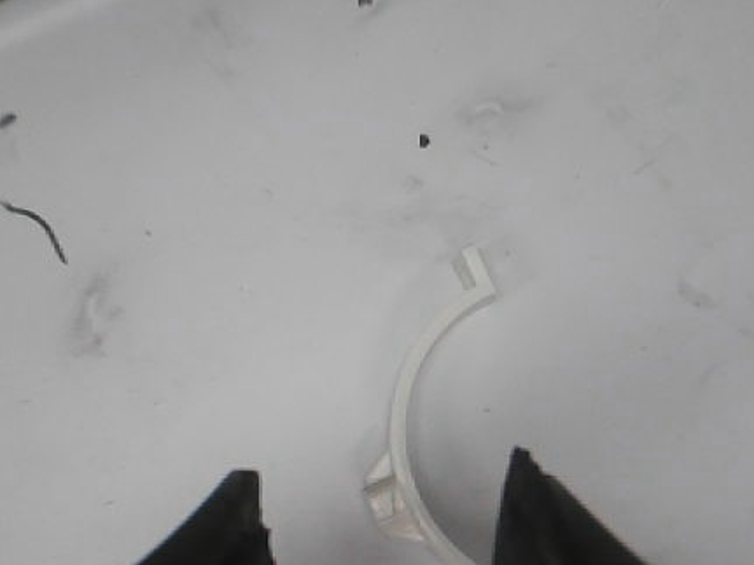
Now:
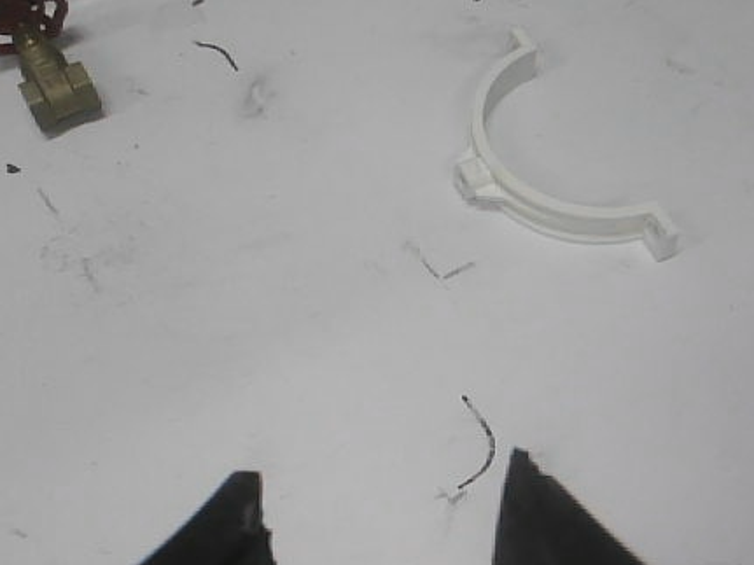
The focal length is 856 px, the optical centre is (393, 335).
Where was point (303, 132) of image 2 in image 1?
[158, 386]
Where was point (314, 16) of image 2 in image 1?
[182, 160]
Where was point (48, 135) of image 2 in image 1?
out of view
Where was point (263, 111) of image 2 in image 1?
[101, 342]
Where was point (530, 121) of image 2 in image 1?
[477, 386]
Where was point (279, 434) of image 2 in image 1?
out of view
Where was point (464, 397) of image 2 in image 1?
out of view
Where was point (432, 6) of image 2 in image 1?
[358, 150]
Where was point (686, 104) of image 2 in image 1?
[694, 368]
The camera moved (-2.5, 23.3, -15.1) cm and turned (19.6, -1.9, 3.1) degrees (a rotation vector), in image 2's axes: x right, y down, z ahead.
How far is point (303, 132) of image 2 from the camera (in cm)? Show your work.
Same point in image 1: (158, 386)
Lens distortion: small
With the camera's turn undone = (158, 386) rotated by (-19.6, 1.9, -3.1) degrees = (181, 710)
Disparity in y = 710 − 132 = 578 px
Pixels from centre = 710 − 335 = 375 px
Depth = (focal length × move down − pixels from centre × move ahead) ÷ disparity = (856 × 23.3 − 375 × (-15.1)) ÷ 578 = (19944.8 − (-5662.5)) ÷ 578 = 25607.3 ÷ 578 = 44.3 cm
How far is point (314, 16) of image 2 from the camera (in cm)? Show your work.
Same point in image 1: (182, 160)
Lens distortion: small
With the camera's turn undone = (182, 160) rotated by (-19.6, 1.9, -3.1) degrees = (213, 467)
Disparity in y = 467 − 16 = 451 px
Pixels from centre = 467 − 335 = 132 px
Depth = (focal length × move down − pixels from centre × move ahead) ÷ disparity = (856 × 23.3 − 132 × (-15.1)) ÷ 451 = (19944.8 − (-1993.2)) ÷ 451 = 21938 ÷ 451 = 48.6 cm
